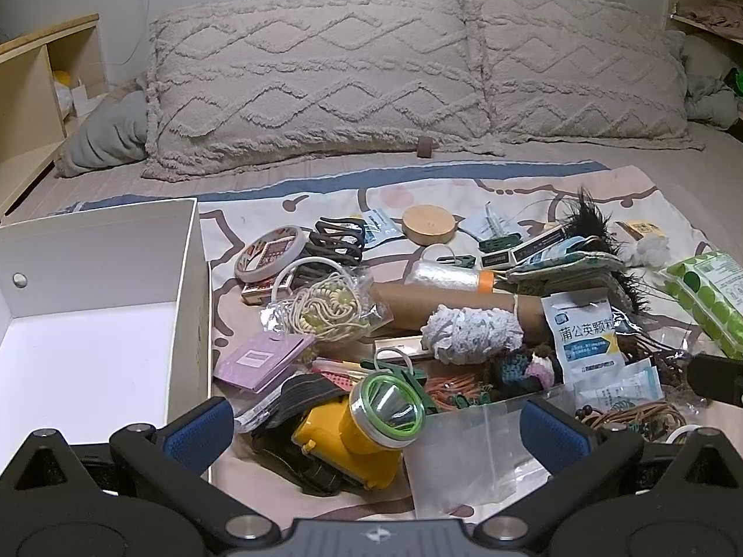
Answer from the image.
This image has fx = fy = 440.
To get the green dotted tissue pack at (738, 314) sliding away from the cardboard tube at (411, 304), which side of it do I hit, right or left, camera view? Left.
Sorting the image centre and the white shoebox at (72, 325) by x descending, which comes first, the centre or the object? The centre.
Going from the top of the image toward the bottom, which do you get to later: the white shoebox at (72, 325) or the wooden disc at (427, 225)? The white shoebox.
